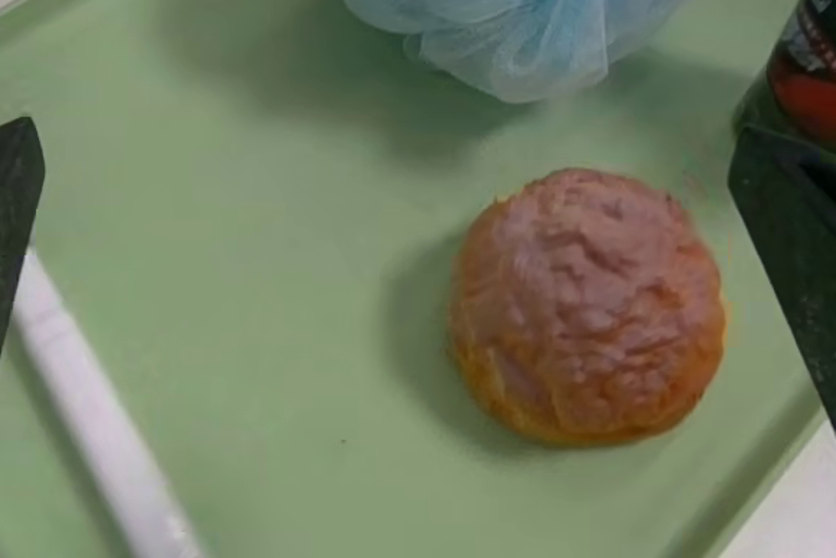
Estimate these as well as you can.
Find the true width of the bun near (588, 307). 7 cm
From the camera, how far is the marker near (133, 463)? 24 cm
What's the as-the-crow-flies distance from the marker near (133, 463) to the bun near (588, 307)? 12 cm
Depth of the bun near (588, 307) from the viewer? 22 cm
